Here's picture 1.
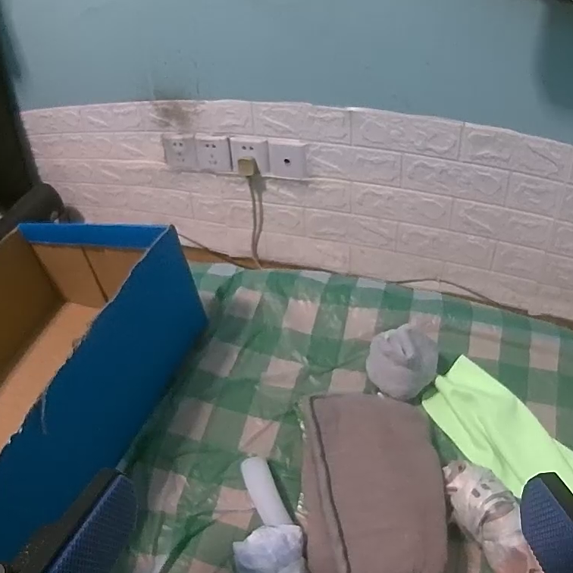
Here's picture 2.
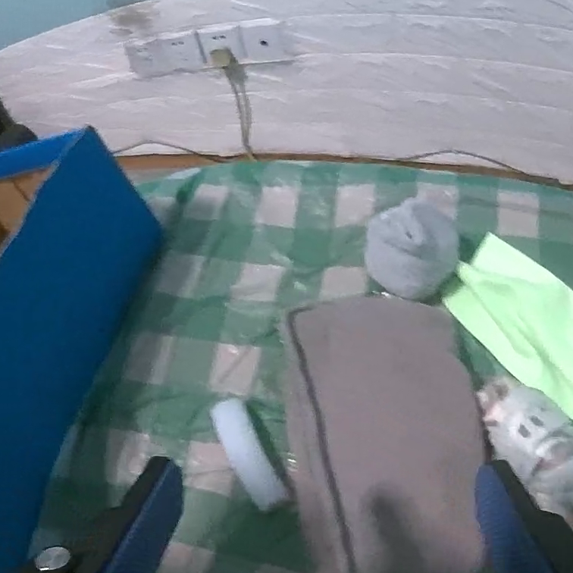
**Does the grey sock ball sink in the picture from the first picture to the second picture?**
no

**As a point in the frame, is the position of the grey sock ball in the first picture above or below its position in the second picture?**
below

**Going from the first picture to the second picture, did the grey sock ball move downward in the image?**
no

